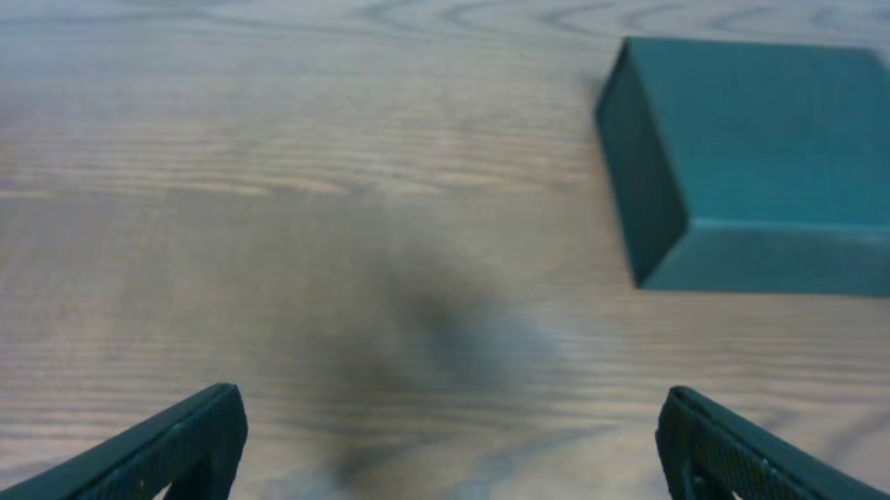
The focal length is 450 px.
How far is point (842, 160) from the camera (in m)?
0.285
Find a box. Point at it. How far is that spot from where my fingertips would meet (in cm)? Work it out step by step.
Where the fingertips would meet: pixel (443, 410), depth ≈ 9.5 cm
Box: pixel (743, 125), depth ≈ 29.8 cm
Forward = object depth - fingertip depth = 29.8 - 9.5 = 20.3 cm
Right of the fingertips ≈ 19.7 cm
Down from the fingertips ≈ -11.7 cm
Straight-line distance = √(forward² + right² + down²) = √(20.3² + 19.7² + (-11.7)²) = 30.6 cm
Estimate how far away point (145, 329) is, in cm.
28.7
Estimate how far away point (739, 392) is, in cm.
28.5
